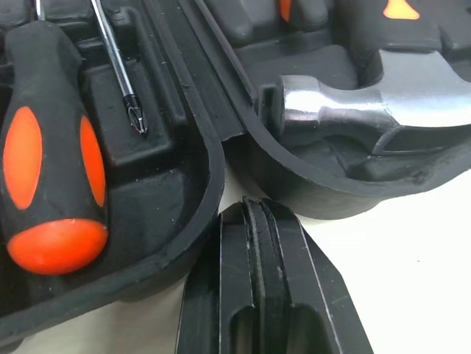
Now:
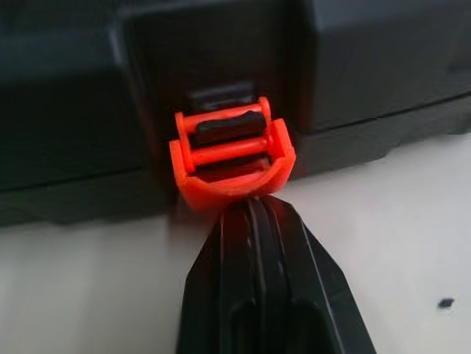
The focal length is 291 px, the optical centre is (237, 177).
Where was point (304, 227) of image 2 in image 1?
on the gripper
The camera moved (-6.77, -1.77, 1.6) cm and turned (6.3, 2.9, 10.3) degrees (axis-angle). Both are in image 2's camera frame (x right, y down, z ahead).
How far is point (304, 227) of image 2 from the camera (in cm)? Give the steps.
Same point in image 1: it moves with the camera, so can't triangulate
Depth by eye ≈ 6.9 cm
